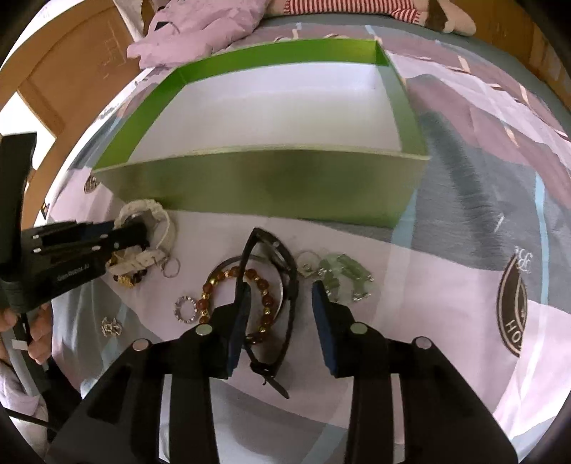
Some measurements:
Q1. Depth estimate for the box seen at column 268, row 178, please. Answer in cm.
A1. Approximately 12.5 centimeters.

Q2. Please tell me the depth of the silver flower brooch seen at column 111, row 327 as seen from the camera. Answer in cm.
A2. Approximately 14.9 centimeters.

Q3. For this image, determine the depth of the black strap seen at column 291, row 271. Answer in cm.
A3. Approximately 14.3 centimeters.

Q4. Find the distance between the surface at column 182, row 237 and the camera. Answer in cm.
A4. Approximately 18.2 centimeters.

